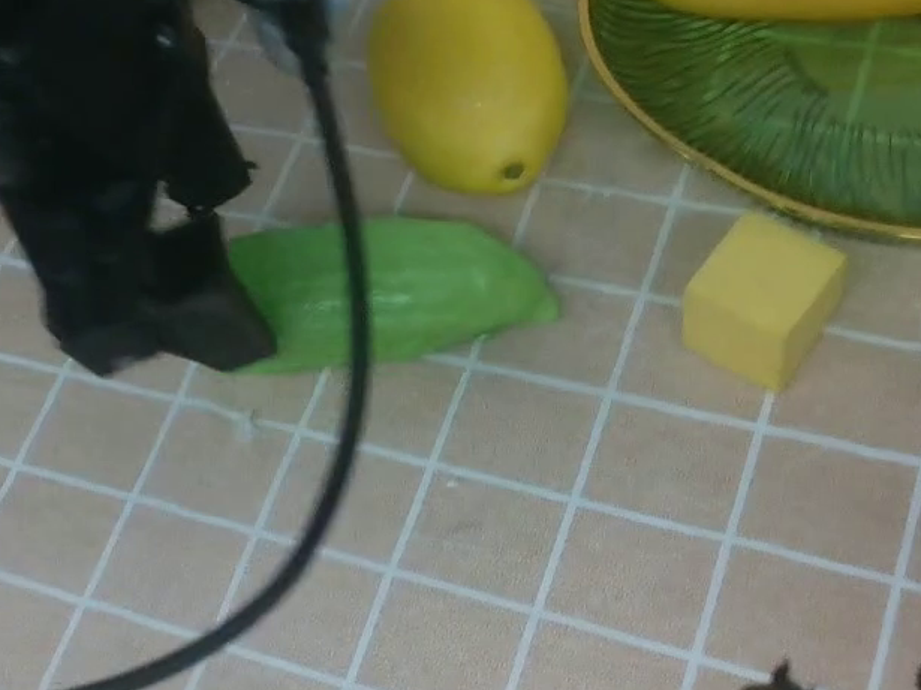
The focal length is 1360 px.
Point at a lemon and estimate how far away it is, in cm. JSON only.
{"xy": [467, 75], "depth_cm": 45.0}
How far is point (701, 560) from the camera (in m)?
0.413
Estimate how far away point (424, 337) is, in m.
0.439
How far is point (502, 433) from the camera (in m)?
0.446
